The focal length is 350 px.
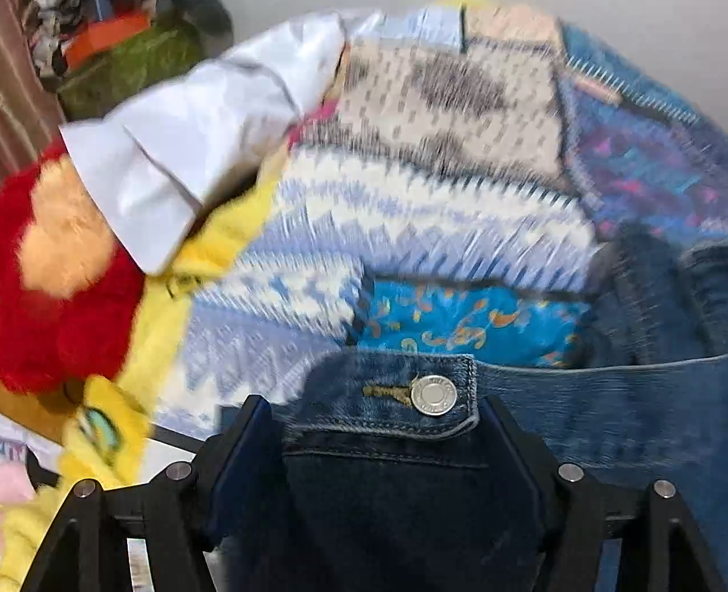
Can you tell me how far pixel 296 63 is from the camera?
355 mm

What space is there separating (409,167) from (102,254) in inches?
9.92

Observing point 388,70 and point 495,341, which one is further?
point 388,70

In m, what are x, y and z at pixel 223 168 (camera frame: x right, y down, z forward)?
(-0.122, -0.111, 0.274)

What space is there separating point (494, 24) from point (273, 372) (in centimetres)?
48.6

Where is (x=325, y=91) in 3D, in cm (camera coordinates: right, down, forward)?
(-4.4, -23.2, 35.1)

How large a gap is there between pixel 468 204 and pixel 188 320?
0.627ft

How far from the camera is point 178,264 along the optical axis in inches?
9.49

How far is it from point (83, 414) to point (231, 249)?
15.2cm

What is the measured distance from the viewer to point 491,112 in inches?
11.22

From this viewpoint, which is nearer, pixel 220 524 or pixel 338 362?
pixel 220 524

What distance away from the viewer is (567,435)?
119 millimetres

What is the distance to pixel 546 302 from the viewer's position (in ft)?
0.55

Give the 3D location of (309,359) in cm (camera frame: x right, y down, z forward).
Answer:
(-2.6, 3.0, 16.5)

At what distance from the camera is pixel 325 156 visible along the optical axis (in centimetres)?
24.9

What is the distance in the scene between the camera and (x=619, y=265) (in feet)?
0.44

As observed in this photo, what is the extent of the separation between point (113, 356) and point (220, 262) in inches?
4.69

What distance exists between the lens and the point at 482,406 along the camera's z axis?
0.350 feet

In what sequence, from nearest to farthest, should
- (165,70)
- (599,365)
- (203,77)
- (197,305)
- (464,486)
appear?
(464,486) → (599,365) → (197,305) → (203,77) → (165,70)

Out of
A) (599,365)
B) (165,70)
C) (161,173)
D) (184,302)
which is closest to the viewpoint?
(599,365)

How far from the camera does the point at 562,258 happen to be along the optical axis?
0.586ft

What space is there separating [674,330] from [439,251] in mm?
137

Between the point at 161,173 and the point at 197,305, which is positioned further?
the point at 161,173
